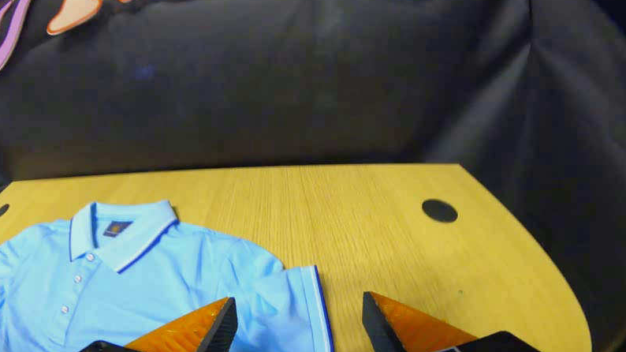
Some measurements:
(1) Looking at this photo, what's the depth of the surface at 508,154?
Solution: 51.5 cm
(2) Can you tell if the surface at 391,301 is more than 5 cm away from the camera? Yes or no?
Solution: yes
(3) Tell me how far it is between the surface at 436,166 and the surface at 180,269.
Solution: 44.0 cm
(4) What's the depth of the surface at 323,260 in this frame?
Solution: 23.9 cm
